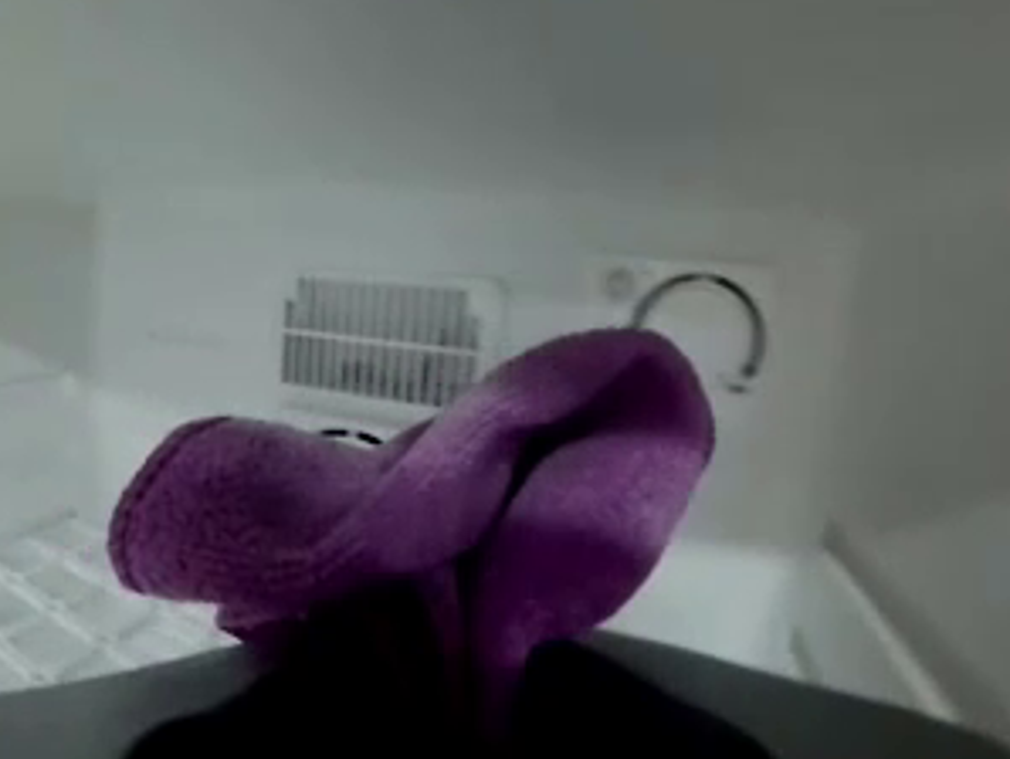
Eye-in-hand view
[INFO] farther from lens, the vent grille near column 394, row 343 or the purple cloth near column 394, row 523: The vent grille
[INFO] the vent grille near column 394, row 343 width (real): 44 millimetres
